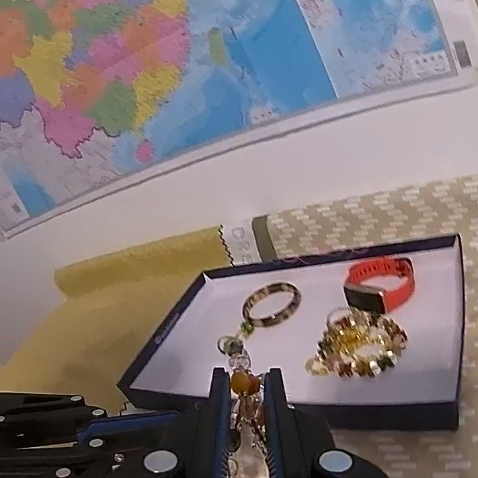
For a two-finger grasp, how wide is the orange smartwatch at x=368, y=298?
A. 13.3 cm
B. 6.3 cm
B.
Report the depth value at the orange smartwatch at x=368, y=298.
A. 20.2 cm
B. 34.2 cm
B.
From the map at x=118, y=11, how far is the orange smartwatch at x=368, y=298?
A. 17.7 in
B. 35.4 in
A.
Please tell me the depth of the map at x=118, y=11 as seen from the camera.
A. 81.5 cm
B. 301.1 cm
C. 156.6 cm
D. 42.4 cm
D.
